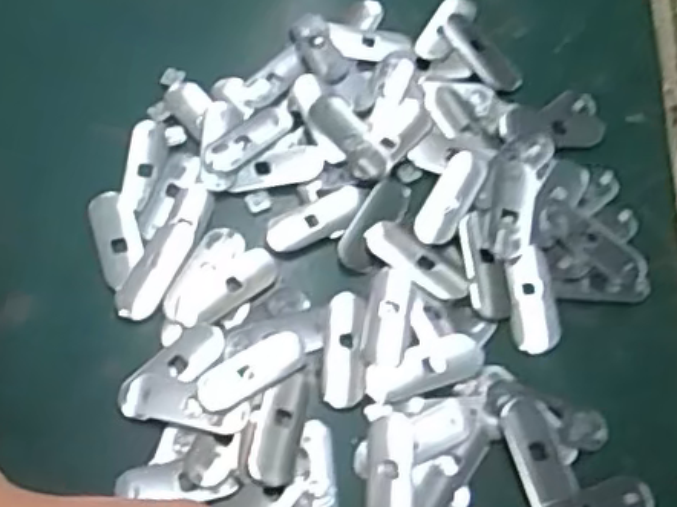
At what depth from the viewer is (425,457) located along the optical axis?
0.350 m

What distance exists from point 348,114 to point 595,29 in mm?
149

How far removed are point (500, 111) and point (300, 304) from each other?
142mm

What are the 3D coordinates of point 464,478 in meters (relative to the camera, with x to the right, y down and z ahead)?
(0.049, 0.090, 0.350)

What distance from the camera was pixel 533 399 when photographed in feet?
1.209

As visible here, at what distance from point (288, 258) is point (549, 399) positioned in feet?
0.411

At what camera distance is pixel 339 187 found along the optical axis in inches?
15.92

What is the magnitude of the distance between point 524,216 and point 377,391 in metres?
0.109

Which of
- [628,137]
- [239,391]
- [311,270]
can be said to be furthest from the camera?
[628,137]

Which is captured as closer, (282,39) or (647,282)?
(647,282)

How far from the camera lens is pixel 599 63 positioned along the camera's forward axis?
18.21 inches

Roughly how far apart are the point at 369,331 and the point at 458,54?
16.0 centimetres

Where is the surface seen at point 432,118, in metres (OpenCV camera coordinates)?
(0.044, -0.065, 0.422)

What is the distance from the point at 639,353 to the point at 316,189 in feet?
0.516

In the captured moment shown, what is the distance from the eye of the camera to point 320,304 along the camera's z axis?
0.378 m

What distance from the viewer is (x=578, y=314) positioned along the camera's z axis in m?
0.393

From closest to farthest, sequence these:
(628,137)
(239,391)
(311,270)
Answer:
(239,391) < (311,270) < (628,137)

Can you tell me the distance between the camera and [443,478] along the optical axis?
1.143 ft

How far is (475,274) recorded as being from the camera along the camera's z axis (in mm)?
392

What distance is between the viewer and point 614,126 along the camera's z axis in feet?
1.451

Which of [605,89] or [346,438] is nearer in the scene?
[346,438]

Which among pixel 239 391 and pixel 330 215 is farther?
pixel 330 215

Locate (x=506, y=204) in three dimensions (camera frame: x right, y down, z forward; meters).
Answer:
(0.075, -0.022, 0.407)
